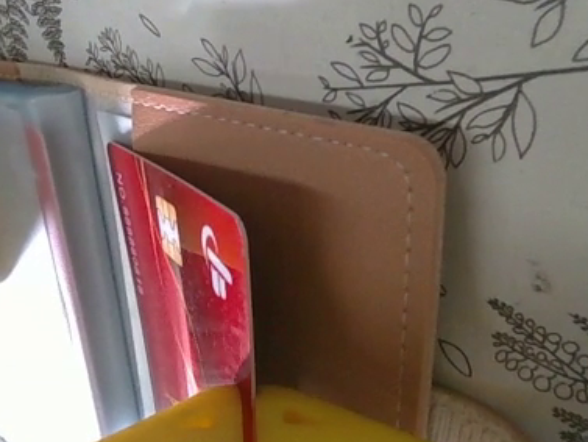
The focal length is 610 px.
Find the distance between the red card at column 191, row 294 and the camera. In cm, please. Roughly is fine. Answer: around 11 centimetres
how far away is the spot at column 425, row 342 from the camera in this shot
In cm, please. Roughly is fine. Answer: around 9 centimetres
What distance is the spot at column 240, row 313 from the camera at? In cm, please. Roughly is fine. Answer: around 9 centimetres
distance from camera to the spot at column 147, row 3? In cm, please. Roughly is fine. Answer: around 10 centimetres
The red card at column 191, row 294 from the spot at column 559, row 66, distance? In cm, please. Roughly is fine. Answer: around 7 centimetres
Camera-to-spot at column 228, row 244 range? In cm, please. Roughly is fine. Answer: around 9 centimetres
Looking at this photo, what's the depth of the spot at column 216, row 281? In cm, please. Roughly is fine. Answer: around 10 centimetres
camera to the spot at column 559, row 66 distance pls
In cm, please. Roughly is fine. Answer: around 7 centimetres
